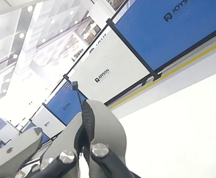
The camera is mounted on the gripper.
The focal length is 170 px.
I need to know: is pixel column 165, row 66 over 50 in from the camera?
yep
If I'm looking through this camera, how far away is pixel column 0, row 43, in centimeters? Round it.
It's about 703 cm away.
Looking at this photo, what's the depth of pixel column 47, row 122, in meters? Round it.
4.06 m, roughly.
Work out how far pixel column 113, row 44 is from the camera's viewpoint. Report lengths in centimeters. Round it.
Depth: 258 cm.
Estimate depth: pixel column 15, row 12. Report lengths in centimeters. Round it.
678 cm from the camera.
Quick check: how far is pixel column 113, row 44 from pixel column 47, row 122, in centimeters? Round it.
Somewhere around 272 cm.
